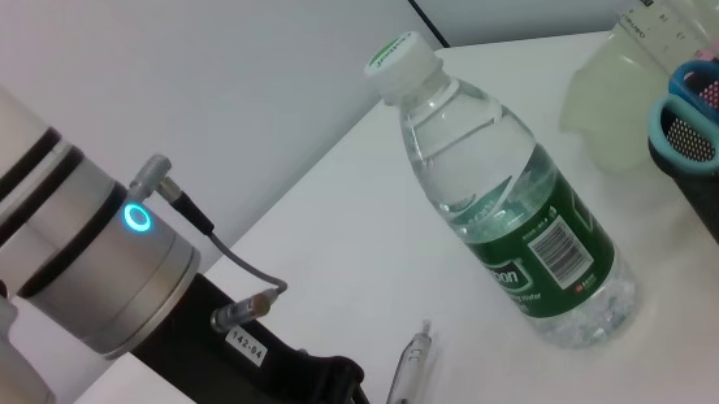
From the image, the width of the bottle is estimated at 5.7 centimetres.
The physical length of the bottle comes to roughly 17.9 centimetres.
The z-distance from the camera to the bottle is 35.8 centimetres.
